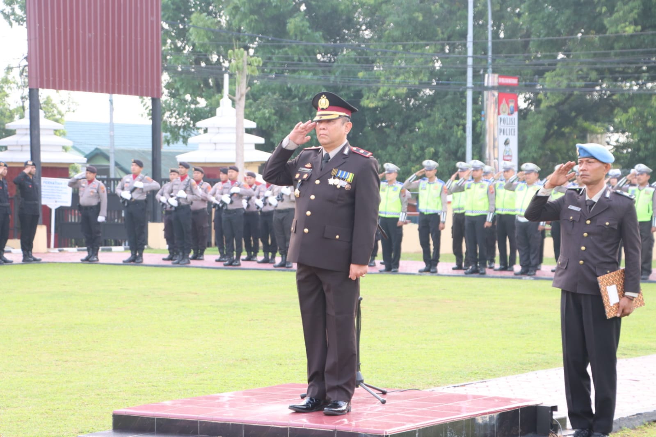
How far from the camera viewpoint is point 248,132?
41188mm

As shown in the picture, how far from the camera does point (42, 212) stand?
81.8 ft

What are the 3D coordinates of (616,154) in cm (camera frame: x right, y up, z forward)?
(996, 222, 3441)

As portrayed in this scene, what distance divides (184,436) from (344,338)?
1.18 m

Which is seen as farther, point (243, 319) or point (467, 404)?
point (243, 319)

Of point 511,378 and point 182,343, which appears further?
point 182,343

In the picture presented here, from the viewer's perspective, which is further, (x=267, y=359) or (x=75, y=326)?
(x=75, y=326)

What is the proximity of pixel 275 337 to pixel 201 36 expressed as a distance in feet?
102

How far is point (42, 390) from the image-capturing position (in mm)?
7914

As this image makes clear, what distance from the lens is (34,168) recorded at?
21.7 metres

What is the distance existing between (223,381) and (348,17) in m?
35.0

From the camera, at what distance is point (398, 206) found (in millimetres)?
20125

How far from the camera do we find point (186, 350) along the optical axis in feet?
32.5

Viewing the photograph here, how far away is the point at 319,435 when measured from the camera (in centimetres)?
577

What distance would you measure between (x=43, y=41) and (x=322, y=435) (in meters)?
19.3

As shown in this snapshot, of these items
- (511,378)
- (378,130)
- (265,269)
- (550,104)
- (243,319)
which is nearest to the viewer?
(511,378)

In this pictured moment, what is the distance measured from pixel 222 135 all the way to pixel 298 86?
35.2 ft

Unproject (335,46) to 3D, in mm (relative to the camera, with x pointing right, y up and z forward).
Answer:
(296, 6918, 39969)

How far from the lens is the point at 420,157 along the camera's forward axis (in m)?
38.7

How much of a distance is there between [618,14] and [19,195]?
2011cm

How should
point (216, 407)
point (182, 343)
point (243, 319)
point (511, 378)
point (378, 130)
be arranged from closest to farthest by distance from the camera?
point (216, 407) < point (511, 378) < point (182, 343) < point (243, 319) < point (378, 130)

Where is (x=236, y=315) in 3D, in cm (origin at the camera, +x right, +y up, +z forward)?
(-118, -125, 1280)

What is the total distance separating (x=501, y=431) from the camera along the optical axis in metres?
6.48
